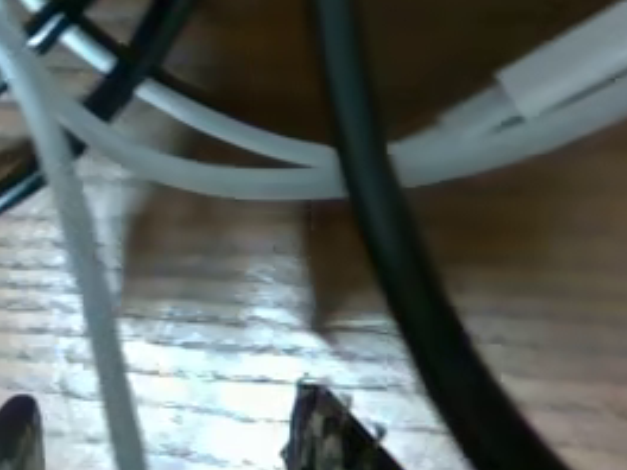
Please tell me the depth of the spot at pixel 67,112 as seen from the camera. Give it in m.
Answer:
I'd say 0.099 metres.
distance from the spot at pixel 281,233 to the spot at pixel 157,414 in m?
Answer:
Straight line: 0.036 metres.
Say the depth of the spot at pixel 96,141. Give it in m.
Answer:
It's roughly 0.100 metres from the lens.
